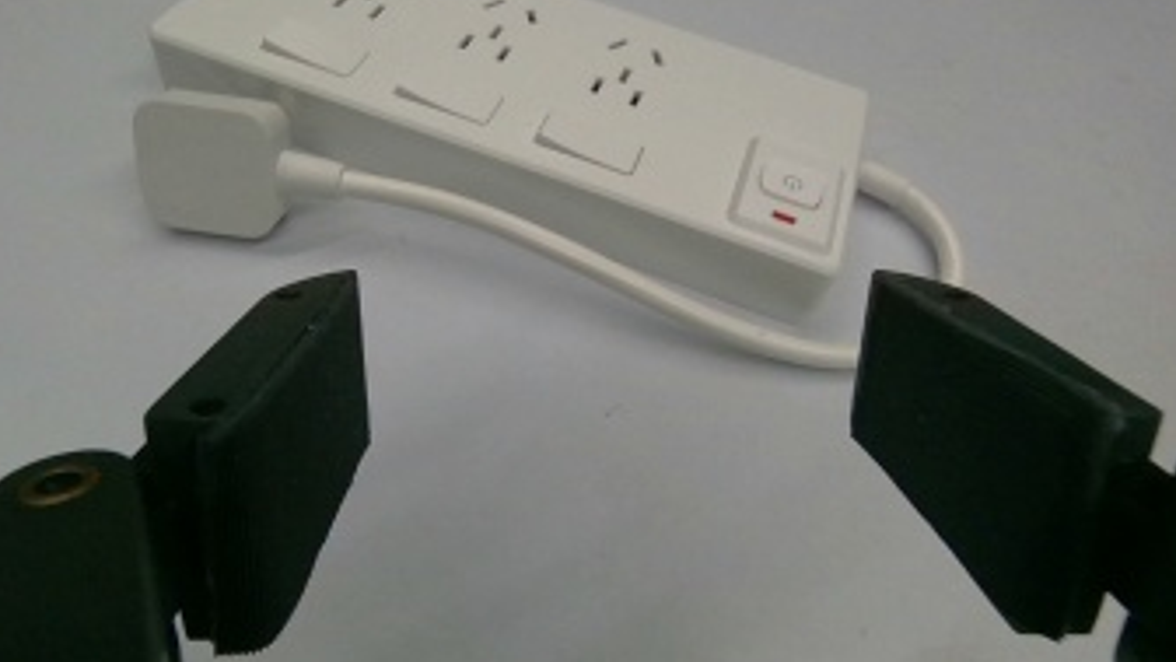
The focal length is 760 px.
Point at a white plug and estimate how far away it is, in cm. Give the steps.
Pixel: (204, 162)
Edges: (138, 164), (278, 164)
Size in the image = 278 - 138 = 140 px
True size ≈ 3.6 cm
Depth = focal length * true size / size in the image = 760 * 3.6 / 140 = 19.5 cm
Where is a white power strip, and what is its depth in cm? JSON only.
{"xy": [523, 96], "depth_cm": 22.6}
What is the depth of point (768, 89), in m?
0.24
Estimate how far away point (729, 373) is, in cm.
20.9
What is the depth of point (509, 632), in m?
0.16
